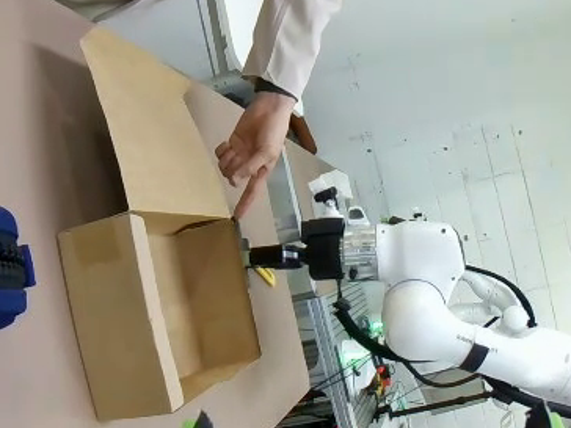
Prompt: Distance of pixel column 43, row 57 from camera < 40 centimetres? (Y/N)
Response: N

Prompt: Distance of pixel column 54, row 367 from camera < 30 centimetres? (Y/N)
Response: N

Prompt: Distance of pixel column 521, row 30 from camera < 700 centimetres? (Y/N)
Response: Y

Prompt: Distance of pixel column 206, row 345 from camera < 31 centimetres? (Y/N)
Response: N

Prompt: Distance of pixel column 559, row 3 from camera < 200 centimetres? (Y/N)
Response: N

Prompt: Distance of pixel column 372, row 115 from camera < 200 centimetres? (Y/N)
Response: N

